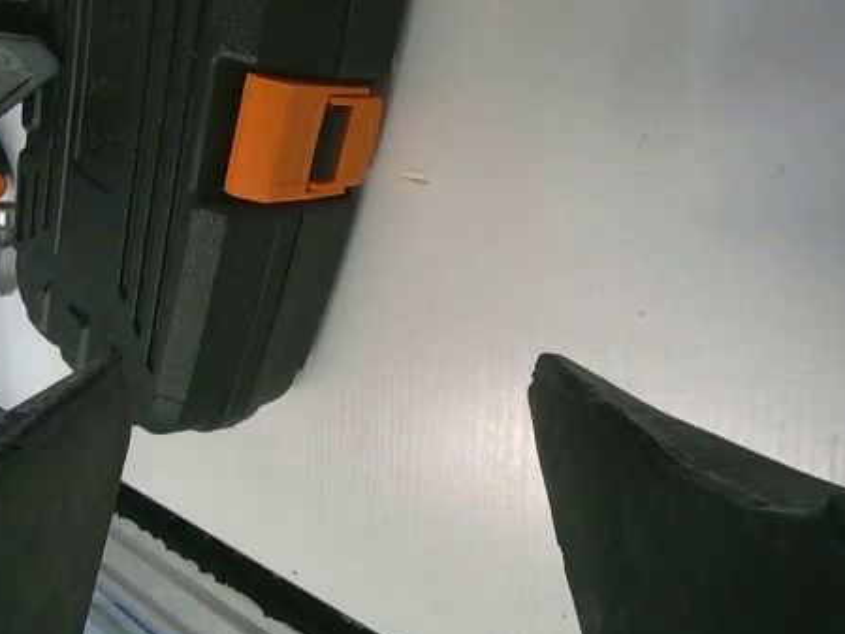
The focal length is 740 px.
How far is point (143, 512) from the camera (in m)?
0.414
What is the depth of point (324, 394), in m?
0.290
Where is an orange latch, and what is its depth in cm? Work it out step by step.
Location: (305, 138)
Endpoints: (297, 201), (311, 83)
Span in the image = √((311 - 297)² + (201 - 83)²) = 119 px
Actual span ≈ 3.6 cm
Distance = focal length × actual span / span in the image = 740 × 3.6 / 119 = 22.4 cm
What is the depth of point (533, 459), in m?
0.226
